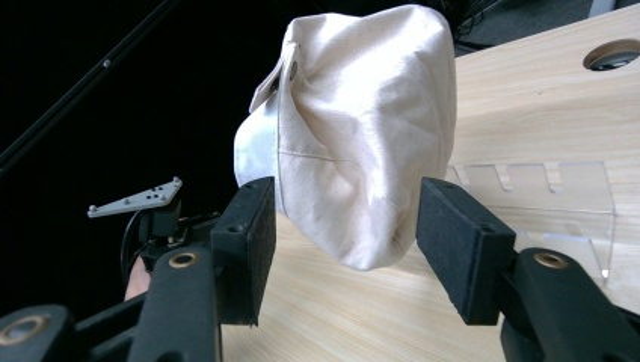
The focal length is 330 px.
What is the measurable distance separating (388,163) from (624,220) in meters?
0.224

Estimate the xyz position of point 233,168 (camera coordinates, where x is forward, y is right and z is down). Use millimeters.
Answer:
(1363, -358, -52)

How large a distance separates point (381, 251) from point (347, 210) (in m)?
0.034

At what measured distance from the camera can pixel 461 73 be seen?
1.677ft

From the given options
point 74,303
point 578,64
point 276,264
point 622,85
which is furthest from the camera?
point 74,303

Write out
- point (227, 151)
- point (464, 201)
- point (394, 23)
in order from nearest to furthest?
point (464, 201), point (394, 23), point (227, 151)

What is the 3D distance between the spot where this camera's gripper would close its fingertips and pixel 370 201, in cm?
9.8

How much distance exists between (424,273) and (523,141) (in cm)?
18.7

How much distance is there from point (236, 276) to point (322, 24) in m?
0.216

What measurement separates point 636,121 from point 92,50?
4.266 feet

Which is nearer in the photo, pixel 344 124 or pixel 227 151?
pixel 344 124

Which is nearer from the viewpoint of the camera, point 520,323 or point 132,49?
point 520,323

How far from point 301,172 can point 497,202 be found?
233 millimetres

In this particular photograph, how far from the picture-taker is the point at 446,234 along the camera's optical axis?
0.287 feet

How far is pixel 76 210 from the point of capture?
103.3 centimetres

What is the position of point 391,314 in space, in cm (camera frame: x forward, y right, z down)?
(34.2, 7.6, 14.0)

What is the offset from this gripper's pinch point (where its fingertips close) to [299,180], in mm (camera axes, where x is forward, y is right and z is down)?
(94, -21, -7)

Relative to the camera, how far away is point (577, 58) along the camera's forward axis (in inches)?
15.24

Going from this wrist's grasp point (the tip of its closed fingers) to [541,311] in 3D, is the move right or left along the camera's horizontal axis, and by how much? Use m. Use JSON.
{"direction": "right", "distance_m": 0.030}

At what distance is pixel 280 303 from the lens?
0.460 m

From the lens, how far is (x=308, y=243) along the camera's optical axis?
49.8cm

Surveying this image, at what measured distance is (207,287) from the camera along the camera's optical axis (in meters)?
0.061

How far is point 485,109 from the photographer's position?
0.431 m

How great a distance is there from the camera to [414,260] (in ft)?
1.195

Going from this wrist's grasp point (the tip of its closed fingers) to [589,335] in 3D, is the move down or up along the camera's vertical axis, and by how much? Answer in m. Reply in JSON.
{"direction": "down", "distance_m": 0.017}

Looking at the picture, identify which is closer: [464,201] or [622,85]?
[464,201]

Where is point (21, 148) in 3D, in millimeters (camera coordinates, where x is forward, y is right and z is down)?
(937, -856, -92)
